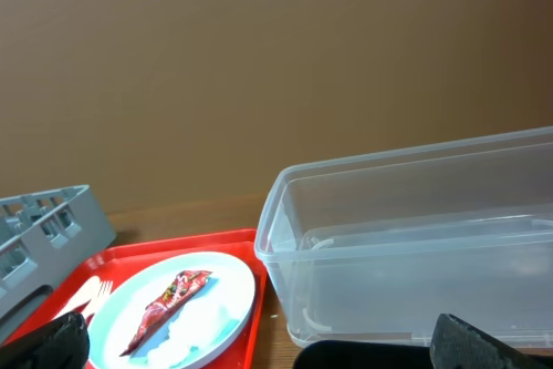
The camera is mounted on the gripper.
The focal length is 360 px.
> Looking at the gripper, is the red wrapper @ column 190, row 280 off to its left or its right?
Left.
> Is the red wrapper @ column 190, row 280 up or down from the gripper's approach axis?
Down.
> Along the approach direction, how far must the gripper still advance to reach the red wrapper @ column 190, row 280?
Approx. 27.6 centimeters.
